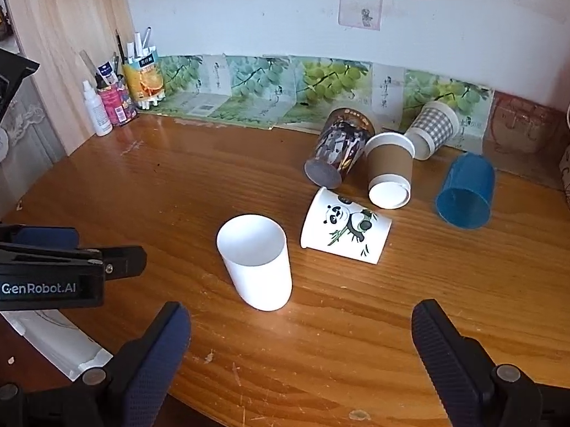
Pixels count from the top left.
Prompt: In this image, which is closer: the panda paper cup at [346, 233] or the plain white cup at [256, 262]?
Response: plain white cup

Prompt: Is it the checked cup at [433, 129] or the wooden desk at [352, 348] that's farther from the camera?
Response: checked cup

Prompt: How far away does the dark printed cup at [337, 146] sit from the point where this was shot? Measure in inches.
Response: 17.4

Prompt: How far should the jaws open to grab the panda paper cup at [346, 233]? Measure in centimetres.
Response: 6.0

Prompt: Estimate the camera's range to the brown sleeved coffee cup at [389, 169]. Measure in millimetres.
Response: 410

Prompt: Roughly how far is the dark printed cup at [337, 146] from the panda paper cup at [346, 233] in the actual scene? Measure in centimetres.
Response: 14.3

